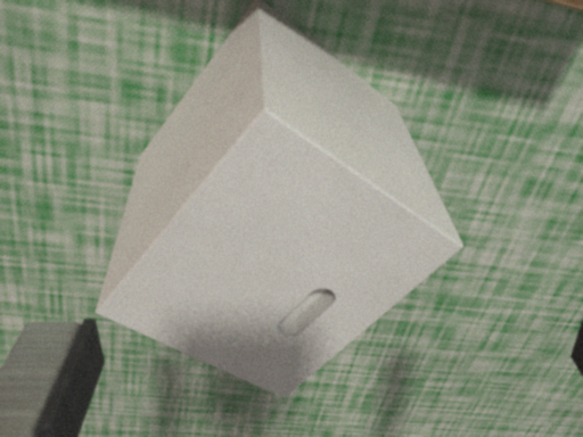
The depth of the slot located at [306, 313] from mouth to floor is 0.7 cm.
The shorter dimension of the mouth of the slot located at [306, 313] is 0.7 cm.
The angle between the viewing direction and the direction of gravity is 36°.
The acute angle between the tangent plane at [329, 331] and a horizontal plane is 0°.
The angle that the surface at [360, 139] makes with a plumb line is 0°.
